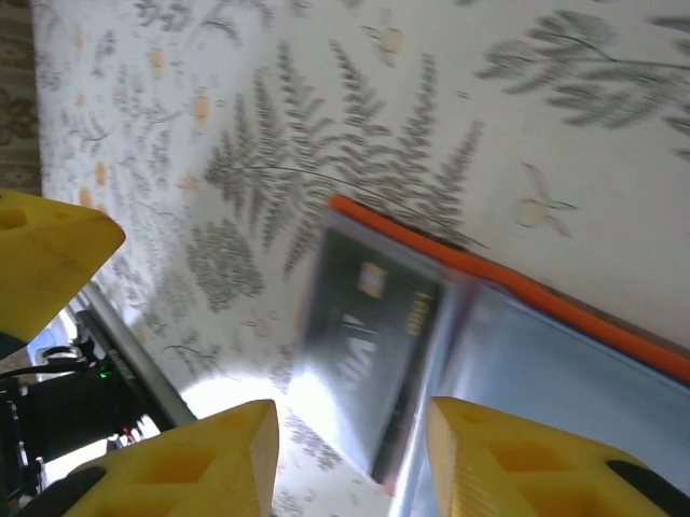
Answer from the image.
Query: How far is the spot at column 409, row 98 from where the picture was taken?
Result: Somewhere near 139 millimetres.
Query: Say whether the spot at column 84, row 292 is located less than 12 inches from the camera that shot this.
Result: No
